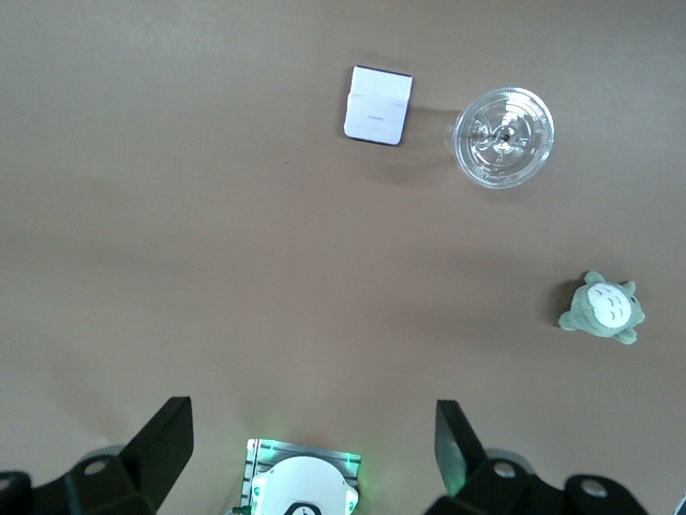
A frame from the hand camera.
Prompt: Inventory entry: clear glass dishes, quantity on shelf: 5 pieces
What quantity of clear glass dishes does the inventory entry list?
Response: 5 pieces

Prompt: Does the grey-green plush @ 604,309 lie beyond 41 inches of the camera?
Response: nope

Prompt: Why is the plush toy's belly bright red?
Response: The plush toy's belly is actually white with small grey marks, not red.

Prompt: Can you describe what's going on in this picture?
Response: A camera looks down on a plain, greyish-beige surface with a few small things spread out on it: a white rectangular item, a clear round glass-like item and a grey-green plush toy with a pale belly. Black gripper parts reach in from the bottom corners, with a white, rounded device between them at the bottom edge.

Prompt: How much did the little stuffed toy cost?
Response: The photo can't tell me what the stuffed toy cost.

